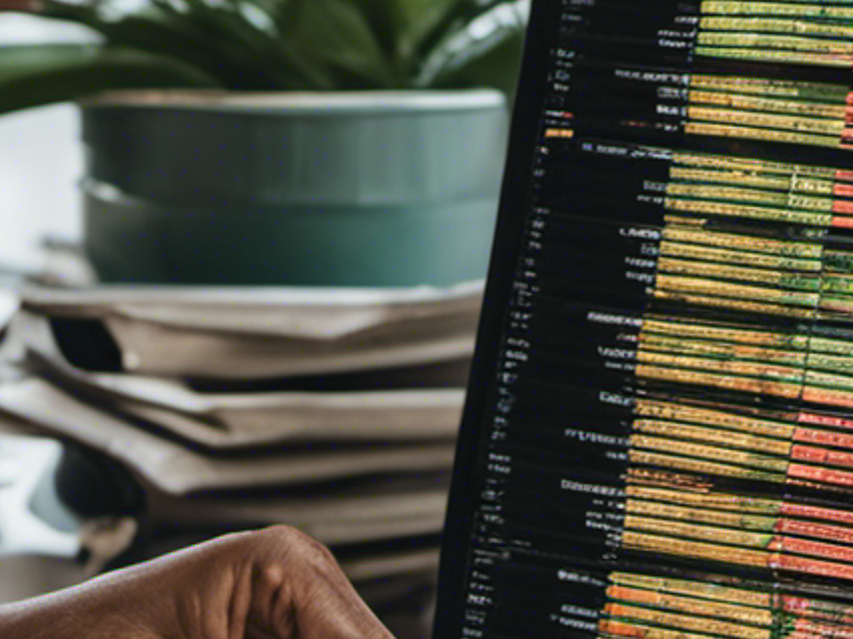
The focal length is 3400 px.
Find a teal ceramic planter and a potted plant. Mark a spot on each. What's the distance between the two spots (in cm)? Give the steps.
Teal ceramic planter: pixel (292, 185), depth ≈ 130.8 cm
Potted plant: pixel (288, 63), depth ≈ 137.3 cm
Difference in the image plane ≈ 5.8 cm
Depth difference = 137.3 − 130.8 = 6.5 cm
Straight-line distance = √(difference in the image plane² + depth difference²) = √(5.8² + 6.5²) = 8.7 cm
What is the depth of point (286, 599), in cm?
103.6
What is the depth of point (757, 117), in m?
0.955
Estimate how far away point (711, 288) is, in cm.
96.3
